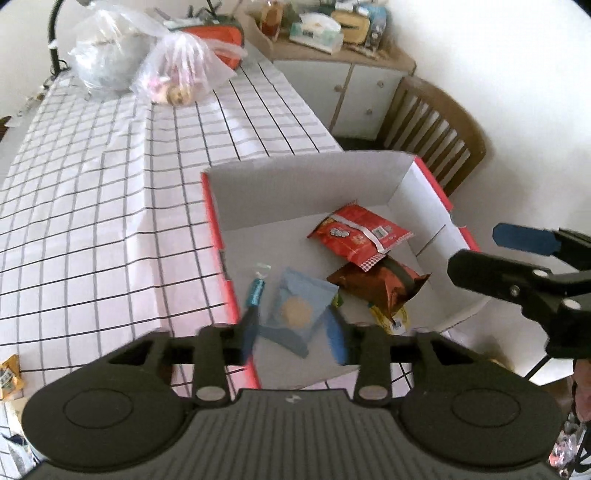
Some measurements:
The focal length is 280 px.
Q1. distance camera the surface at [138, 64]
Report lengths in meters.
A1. 0.437 m

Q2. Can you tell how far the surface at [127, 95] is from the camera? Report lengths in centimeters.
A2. 48.0 cm

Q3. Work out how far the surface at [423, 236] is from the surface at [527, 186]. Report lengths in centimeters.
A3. 61.9 cm

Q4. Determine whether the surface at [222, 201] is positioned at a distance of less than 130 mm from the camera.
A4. no

